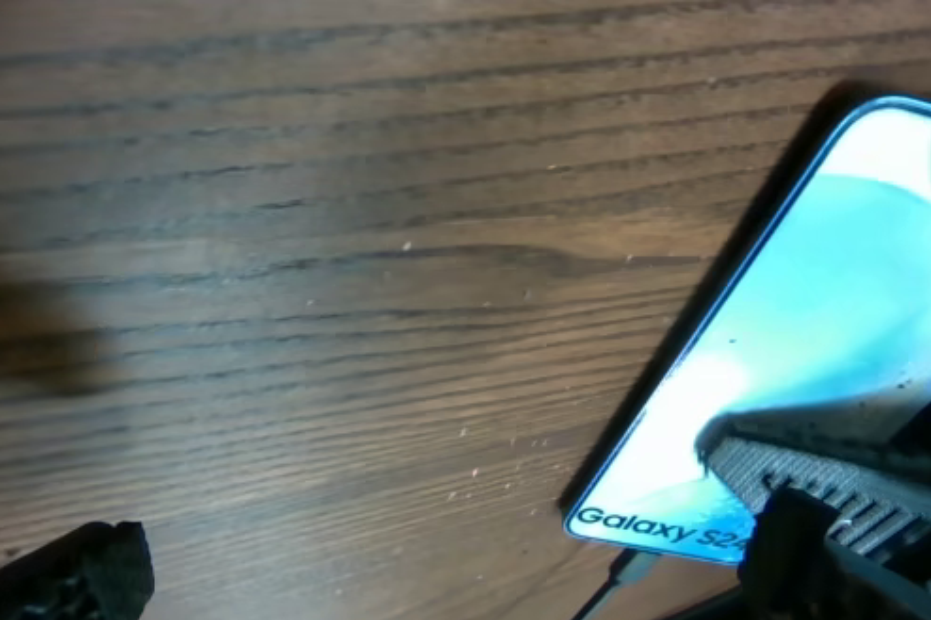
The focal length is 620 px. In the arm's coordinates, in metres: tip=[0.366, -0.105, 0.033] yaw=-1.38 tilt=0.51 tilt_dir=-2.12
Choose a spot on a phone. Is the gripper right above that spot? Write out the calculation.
Phone: at (832, 311)
Where the gripper would land: (342, 367)
Gap right in the picture ≈ 0.120 m
Gap up in the picture ≈ -0.010 m (as if seen from straight overhead; perspective puts the point's pixel above the landing spot)
Picture right, in the arm's axes = (cos(yaw), sin(yaw)) = (cos(-1.38), sin(-1.38)) = (0.190, -0.982)
Picture up, in the arm's axes = (-sin(yaw), cos(yaw)) = (0.982, 0.190)
Move = gap right · picture right + gap up · picture up = 0.120 · (0.190, -0.982) + (-0.010) · (0.982, 0.190) = (0.013, -0.120) m
Goal = tip + move = (0.366, -0.105) + (0.013, -0.120) = (0.379, -0.225) m
Length of the move = √(0.013² + (-0.120)²) = 0.121 m
Lined up (within 0.02 m)? 0.121 ≥ 0.02, so no
